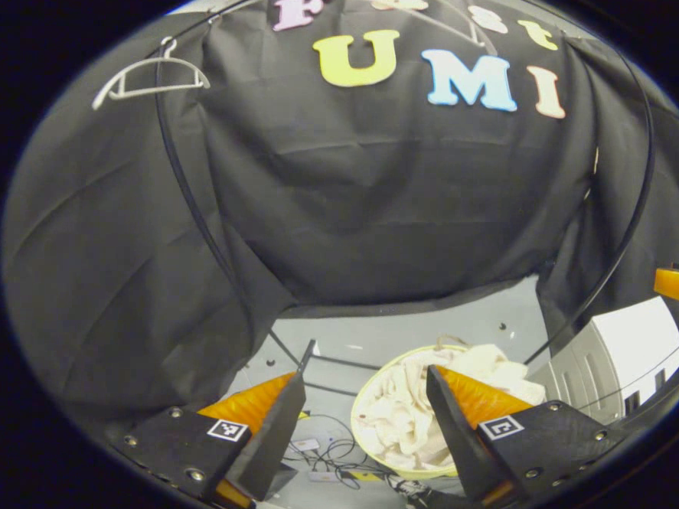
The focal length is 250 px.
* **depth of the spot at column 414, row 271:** 1.2 metres
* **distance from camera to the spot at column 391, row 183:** 0.9 metres
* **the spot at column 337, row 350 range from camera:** 1.2 metres
